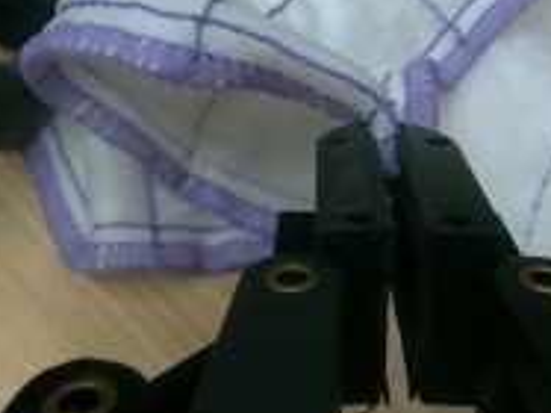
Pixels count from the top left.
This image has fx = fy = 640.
Looking at this photo, would you say the surface at (366, 314) is nearer to the camera than the surface at (413, 22)?
Answer:
yep
Depth reading at the surface at (231, 205)? A rough figure will do.
Answer:
0.16 m
Which one is closer up, the surface at (481, 210) or the surface at (505, 81)?
Answer:
the surface at (481, 210)
What is the distance between the camera and the surface at (81, 140)? A rough figure will do.
Answer:
0.16 m
How far back from the lens is the surface at (187, 308)? A rough figure will do.
Answer:
0.16 m
In the actual world, the surface at (481, 210) is how far from the surface at (187, 308)? A rough figure will do.
Answer:
0.10 m
